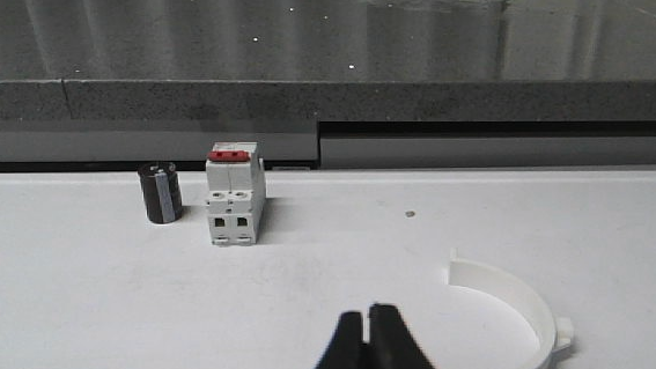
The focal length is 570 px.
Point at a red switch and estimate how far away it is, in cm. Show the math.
Position in the image: (234, 194)
Endpoints: (234, 142), (238, 244)
Span in the image = sqrt((238 - 234)^2 + (244 - 142)^2) = 102 px
True span: about 8.2 cm
Distance from the camera = focal length * true span / span in the image = 570 * 8.2 / 102 = 45.8 cm
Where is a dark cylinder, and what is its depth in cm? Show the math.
Position in the image: (160, 193)
Endpoints: (155, 162), (168, 224)
Span in the image = sqrt((168 - 155)^2 + (224 - 162)^2) = 63 px
True span: about 5.3 cm
Distance from the camera = focal length * true span / span in the image = 570 * 5.3 / 63 = 48.0 cm
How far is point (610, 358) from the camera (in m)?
0.355
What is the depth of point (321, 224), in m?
0.489
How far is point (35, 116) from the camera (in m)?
0.545
